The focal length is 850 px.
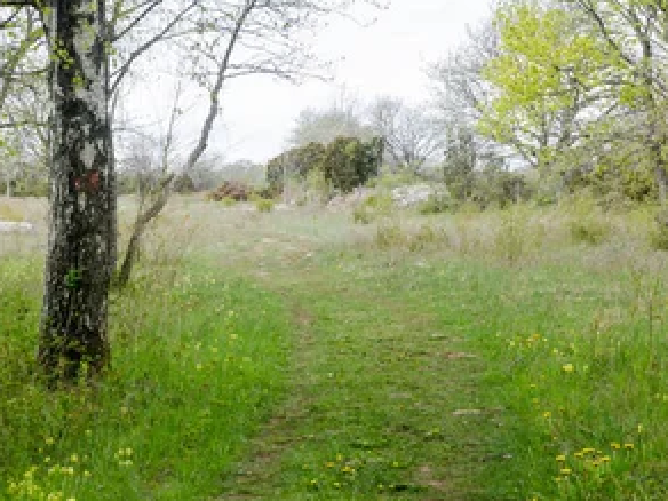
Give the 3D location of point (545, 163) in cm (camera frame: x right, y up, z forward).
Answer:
(561, 230, 2191)

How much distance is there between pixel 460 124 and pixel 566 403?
42208mm

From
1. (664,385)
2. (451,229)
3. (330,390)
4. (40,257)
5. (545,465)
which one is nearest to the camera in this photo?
(545,465)

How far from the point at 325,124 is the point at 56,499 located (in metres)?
74.1

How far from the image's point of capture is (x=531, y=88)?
21.4 meters

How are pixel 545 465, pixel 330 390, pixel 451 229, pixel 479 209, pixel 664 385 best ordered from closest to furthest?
pixel 545 465 → pixel 664 385 → pixel 330 390 → pixel 451 229 → pixel 479 209

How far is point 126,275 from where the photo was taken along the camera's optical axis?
13.9 metres

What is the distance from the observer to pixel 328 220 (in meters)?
36.3

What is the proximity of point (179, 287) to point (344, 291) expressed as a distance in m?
3.01

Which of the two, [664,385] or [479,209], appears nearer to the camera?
[664,385]

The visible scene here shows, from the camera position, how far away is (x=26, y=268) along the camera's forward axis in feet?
47.9

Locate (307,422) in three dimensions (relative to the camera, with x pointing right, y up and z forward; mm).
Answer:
(-204, -1435, 7372)

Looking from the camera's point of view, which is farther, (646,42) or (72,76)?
(646,42)

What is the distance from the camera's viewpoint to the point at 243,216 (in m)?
41.5

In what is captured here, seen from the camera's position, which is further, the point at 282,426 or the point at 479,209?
the point at 479,209

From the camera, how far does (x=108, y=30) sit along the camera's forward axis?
1258 centimetres

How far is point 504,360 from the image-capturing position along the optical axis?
8.92 m

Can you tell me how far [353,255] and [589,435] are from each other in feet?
53.0

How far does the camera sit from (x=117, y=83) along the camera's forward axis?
1355cm

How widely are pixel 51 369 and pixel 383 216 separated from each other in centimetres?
2575

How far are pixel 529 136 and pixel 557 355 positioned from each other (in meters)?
18.9

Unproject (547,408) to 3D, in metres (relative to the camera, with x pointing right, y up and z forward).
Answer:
(1.70, -1.25, 6.72)

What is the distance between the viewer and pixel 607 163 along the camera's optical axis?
1985 cm
